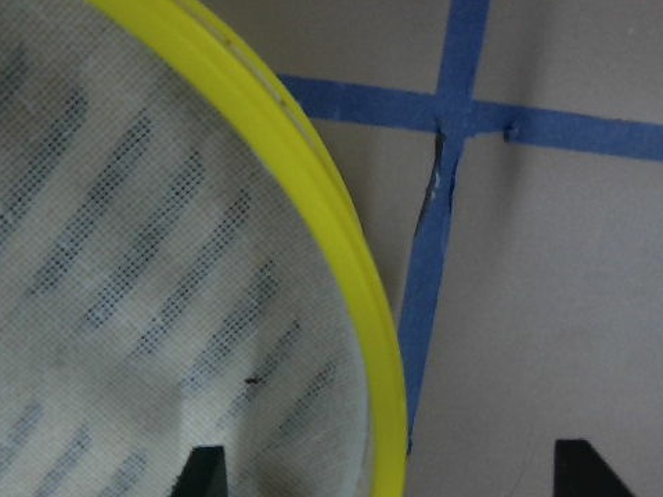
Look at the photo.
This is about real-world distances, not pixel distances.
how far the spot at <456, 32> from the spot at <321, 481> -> about 0.117m
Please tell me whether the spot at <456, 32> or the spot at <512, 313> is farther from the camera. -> the spot at <512, 313>
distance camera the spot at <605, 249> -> about 0.180m
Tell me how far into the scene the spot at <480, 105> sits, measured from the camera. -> about 0.164m
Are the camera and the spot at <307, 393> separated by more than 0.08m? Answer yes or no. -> yes
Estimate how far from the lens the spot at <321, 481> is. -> about 0.161m
